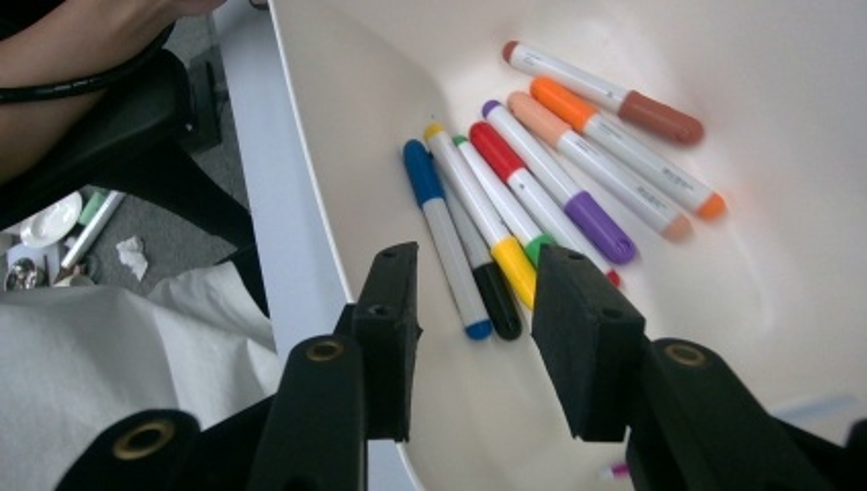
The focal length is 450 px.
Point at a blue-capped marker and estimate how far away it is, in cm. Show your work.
Pixel: (416, 158)
Edge pixels: (410, 142), (482, 338)
Size in the image = √((482 − 410)² + (338 − 142)²) = 209 px
Actual size ≈ 12.7 cm
Distance from the camera = focal length × actual size ÷ size in the image = 450 × 12.7 ÷ 209 = 27.3 cm
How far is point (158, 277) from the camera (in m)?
1.242
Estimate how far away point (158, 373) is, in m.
0.375
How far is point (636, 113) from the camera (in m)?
0.257
